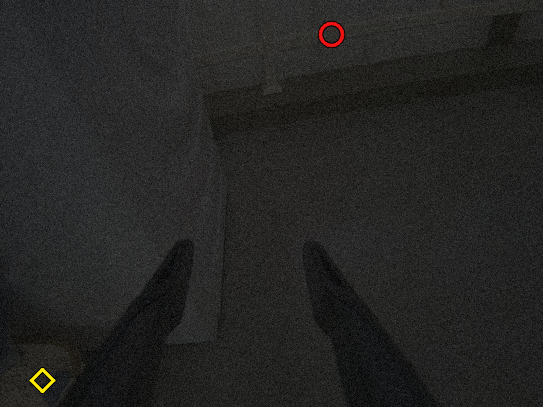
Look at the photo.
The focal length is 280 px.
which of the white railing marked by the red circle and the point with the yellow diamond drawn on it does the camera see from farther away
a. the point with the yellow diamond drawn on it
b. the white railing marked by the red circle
b
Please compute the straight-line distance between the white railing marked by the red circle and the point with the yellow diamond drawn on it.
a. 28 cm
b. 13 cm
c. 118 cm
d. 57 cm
c
